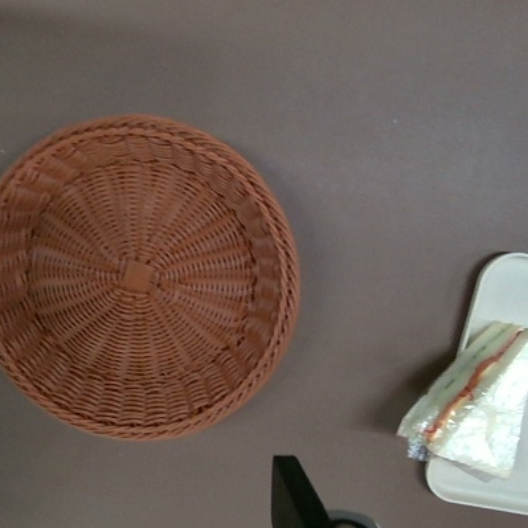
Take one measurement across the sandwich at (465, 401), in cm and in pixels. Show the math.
Real size ≈ 13.1 cm
Edges: (452, 462), (482, 329)
Size in the image = √((482 - 452)² + (462 - 329)²) = 136 px
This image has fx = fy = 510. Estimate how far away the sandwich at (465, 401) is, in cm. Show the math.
Distance = focal length × real size / size in the image = 510 × 13.1 / 136 = 49.1 cm
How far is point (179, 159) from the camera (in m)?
0.459
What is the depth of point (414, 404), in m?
0.506
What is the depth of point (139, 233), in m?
0.487
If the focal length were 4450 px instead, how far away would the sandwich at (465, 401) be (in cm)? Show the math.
Distance = focal length × real size / size in the image = 4450 × 13.1 / 136 = 428.6 cm
